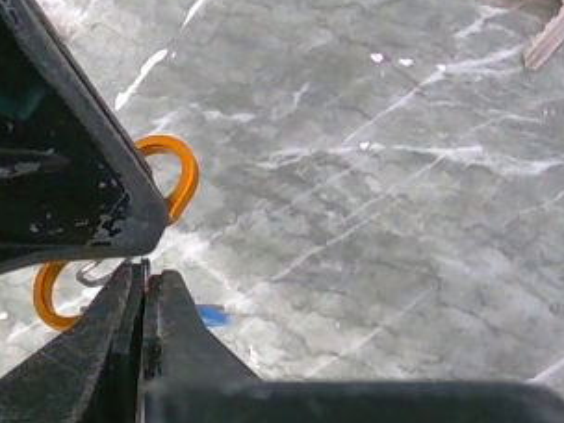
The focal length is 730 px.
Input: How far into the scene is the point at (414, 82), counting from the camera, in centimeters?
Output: Its depth is about 28.1 centimeters.
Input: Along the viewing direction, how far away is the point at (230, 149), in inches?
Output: The depth is 10.7 inches.
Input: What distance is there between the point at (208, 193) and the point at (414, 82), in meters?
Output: Around 0.088 meters, point to point.
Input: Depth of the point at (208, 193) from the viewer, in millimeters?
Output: Its depth is about 267 millimeters.
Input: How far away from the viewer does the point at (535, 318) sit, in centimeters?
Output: 26.5 centimeters, roughly.
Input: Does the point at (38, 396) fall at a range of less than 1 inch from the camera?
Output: no
